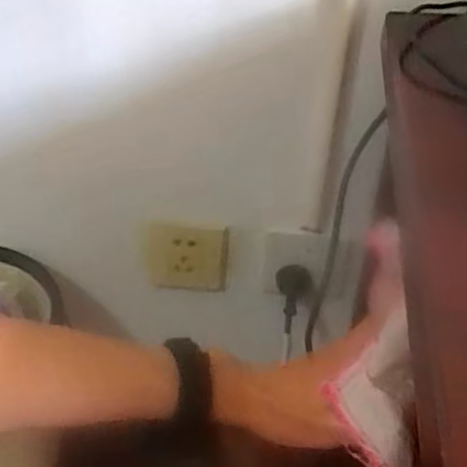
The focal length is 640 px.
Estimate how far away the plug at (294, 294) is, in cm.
69.1
